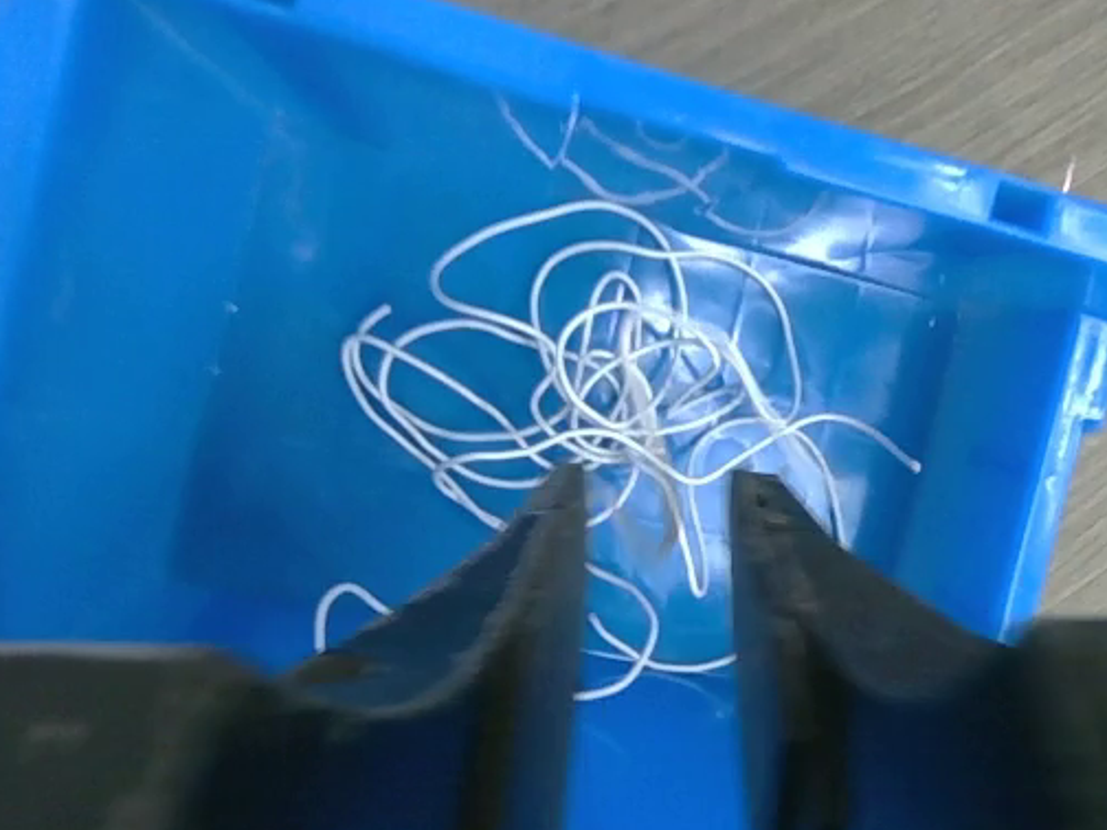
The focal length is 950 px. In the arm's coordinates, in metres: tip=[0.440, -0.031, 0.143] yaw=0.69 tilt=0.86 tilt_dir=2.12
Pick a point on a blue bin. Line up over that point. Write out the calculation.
Blue bin: at (66, 279)
Spot straight below the gripper: (609, 425)
Error right in the picture ≈ -0.101 m
Error up in the picture ≈ 0.034 m
Picture right, in the arm's axes = (cos(yaw), sin(yaw)) = (cos(0.69), sin(0.69)) = (0.771, 0.637)
Picture up, in the arm's axes = (-sin(yaw), cos(yaw)) = (-0.637, 0.771)
Move = error right × picture right + error up × picture up = -0.101 × (0.771, 0.637) + 0.034 × (-0.637, 0.771) = (-0.100, -0.038) m
Goal = tip + move = (0.440, -0.031) + (-0.100, -0.038) = (0.340, -0.069) m
Distance to move = √((-0.100)² + (-0.038)²) = 0.107 m
Lined up already (within 0.02 m)? 0.107 ≥ 0.02, so no
